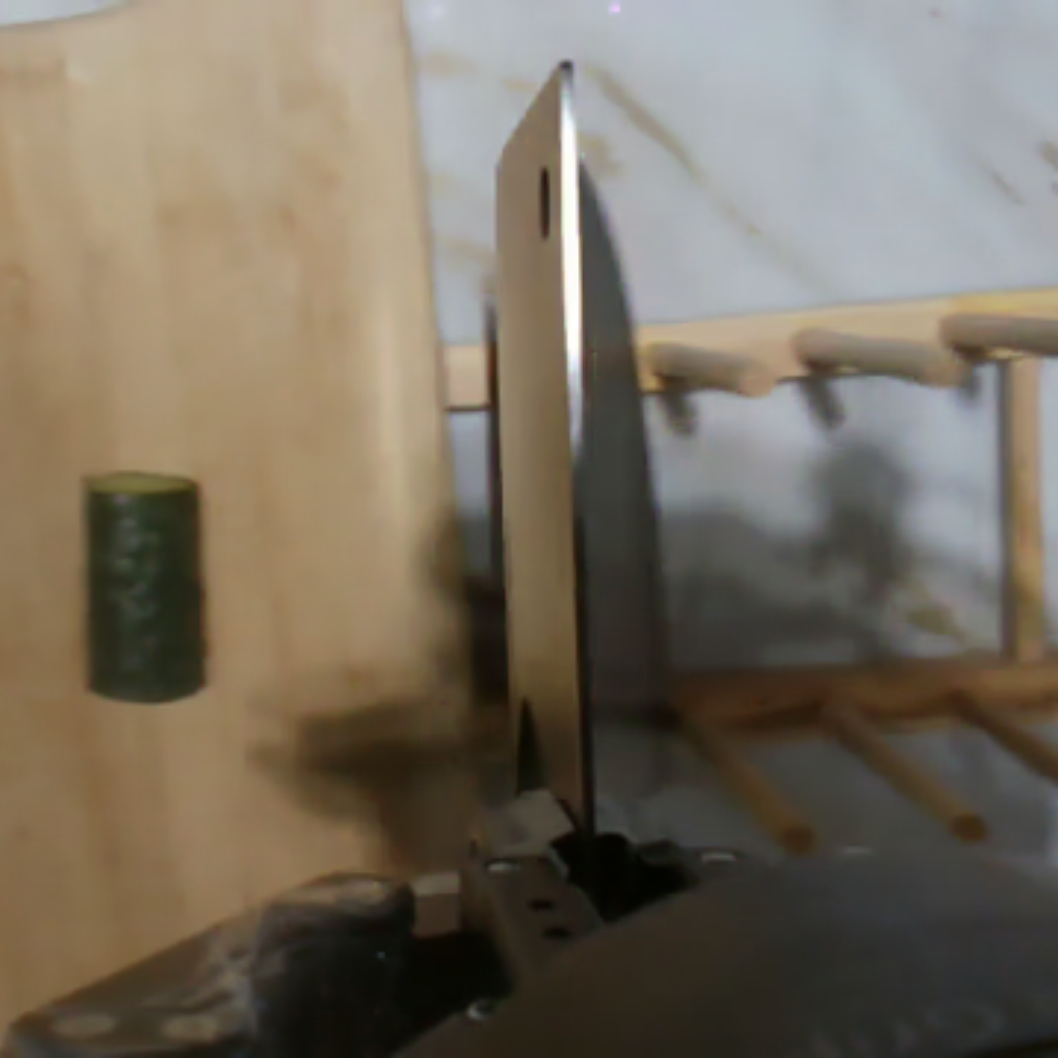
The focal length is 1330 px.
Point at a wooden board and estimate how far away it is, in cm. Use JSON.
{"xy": [30, 251], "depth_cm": 38.8}
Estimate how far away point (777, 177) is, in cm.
40.0
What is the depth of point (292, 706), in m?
0.410
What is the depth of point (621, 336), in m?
0.381
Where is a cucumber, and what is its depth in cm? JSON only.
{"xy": [142, 504], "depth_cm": 37.2}
